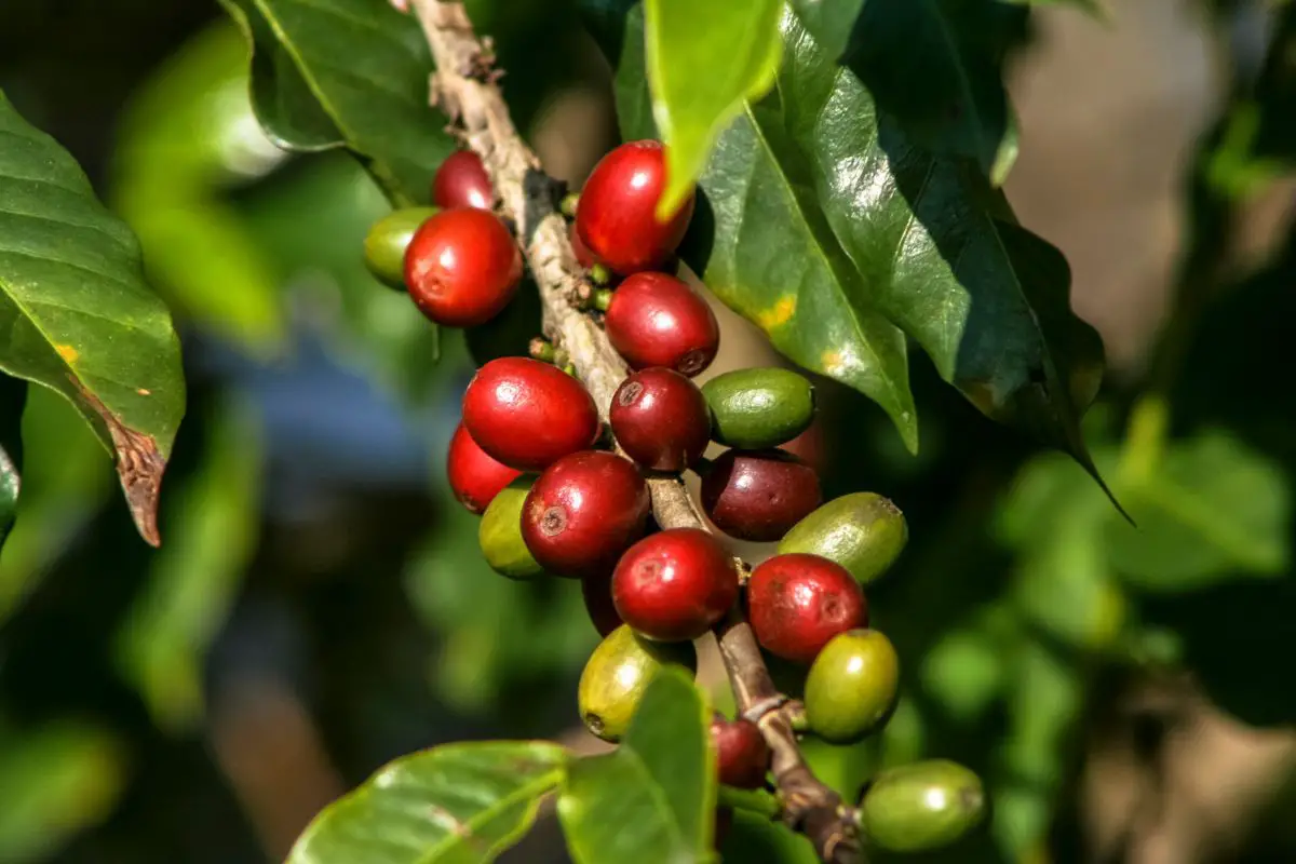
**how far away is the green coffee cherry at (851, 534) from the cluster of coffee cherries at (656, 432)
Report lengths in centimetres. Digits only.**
2.6

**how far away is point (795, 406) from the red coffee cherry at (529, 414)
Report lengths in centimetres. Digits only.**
3.2

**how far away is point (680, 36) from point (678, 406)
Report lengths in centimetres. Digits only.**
4.6

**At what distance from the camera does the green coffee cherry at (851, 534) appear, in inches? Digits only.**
8.9

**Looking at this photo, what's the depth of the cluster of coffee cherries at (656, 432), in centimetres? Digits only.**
22.1

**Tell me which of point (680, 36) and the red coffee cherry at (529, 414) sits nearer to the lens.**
point (680, 36)

